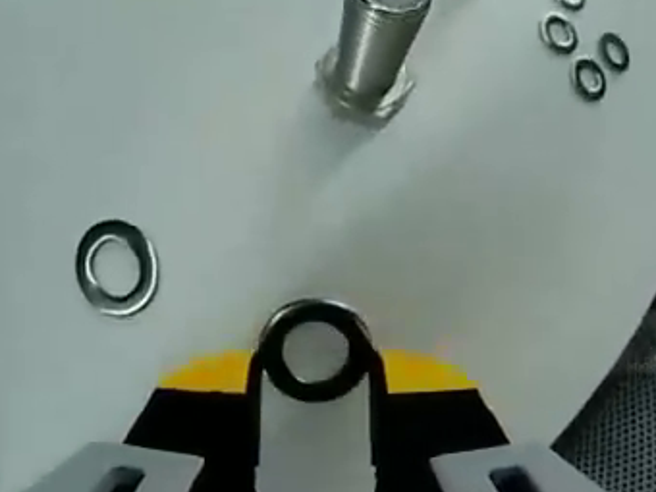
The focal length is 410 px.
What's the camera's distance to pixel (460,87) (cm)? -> approximately 14.1 centimeters
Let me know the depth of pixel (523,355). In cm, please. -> approximately 14.7 centimeters
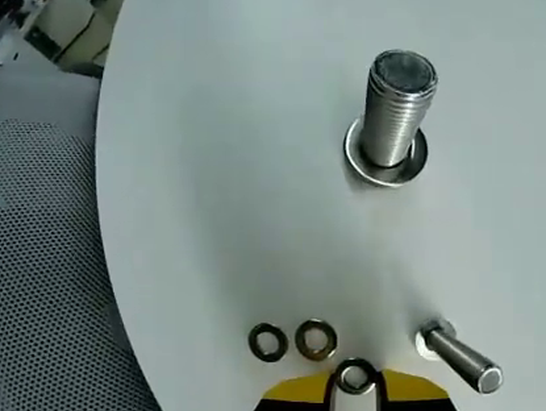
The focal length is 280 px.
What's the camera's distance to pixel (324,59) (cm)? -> approximately 14.9 centimeters
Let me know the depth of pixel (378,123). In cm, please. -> approximately 8.3 centimeters
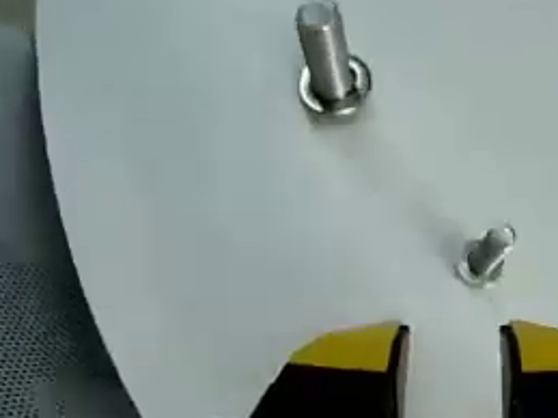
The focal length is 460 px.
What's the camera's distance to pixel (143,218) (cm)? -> approximately 24.0 centimeters
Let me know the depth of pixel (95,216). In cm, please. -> approximately 25.0 centimeters
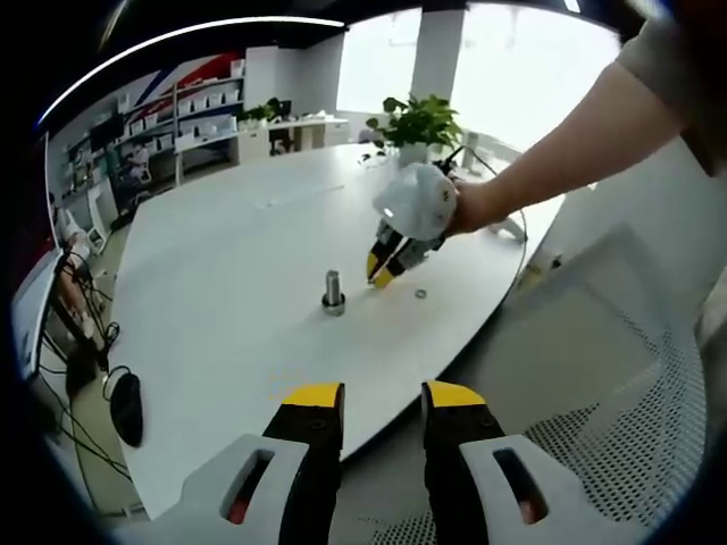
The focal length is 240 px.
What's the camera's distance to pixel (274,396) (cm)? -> approximately 24.2 centimeters
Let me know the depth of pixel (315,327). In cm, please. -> approximately 32.7 centimeters
